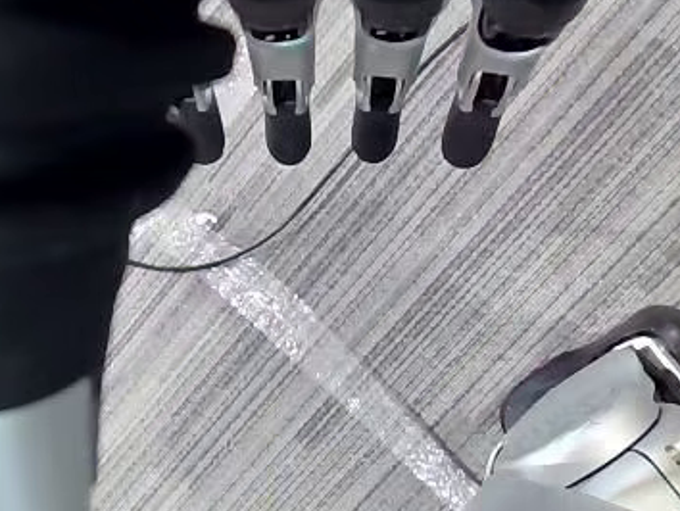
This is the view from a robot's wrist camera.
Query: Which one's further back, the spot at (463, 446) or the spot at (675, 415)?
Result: spot at (463, 446)
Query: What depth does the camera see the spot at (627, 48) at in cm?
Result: 59.1
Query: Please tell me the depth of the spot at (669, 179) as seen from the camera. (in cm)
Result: 57.9
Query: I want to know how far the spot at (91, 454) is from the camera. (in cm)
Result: 7.1
